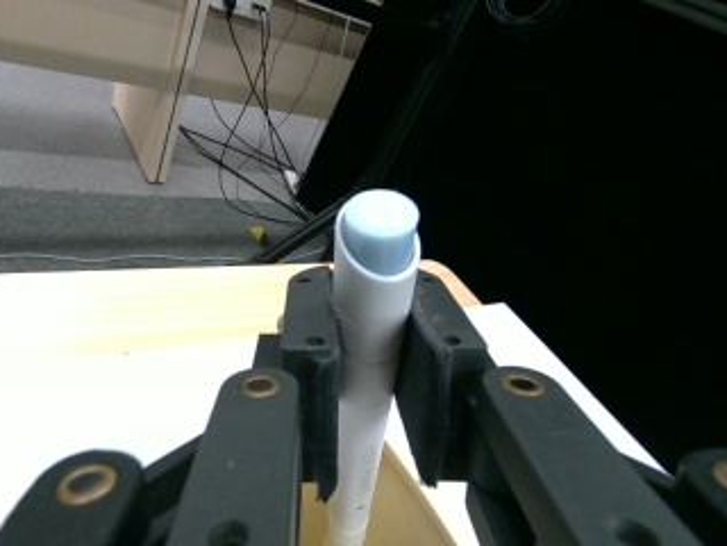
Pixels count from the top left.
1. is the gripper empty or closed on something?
it's closed on something, with an object held between its jaws.
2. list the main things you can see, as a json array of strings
["white marker with a light blue end", "black gripper", "table", "cables", "wooden panel", "grey carpet"]
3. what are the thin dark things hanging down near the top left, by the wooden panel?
tangled black cables
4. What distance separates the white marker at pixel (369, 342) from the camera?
Somewhere near 9.2 cm.
